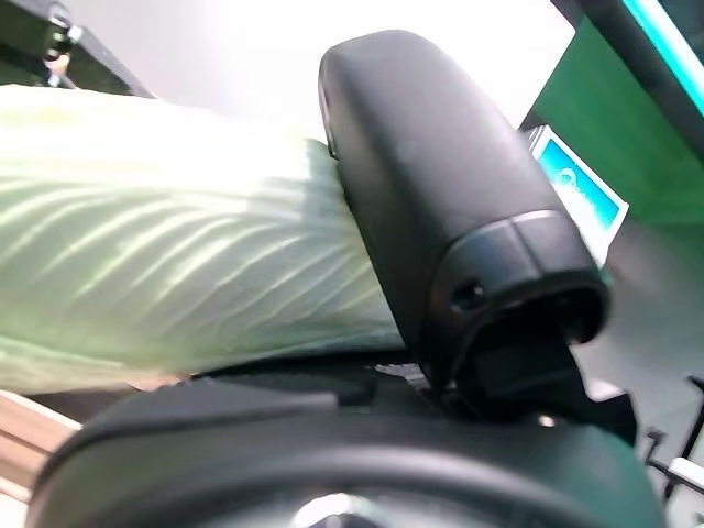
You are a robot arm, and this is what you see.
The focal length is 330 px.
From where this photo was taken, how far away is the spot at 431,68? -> Approximately 0.070 m
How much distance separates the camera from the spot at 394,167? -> Approximately 0.063 m
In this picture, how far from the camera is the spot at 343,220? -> Approximately 0.082 m
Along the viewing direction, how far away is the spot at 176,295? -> Approximately 0.077 m
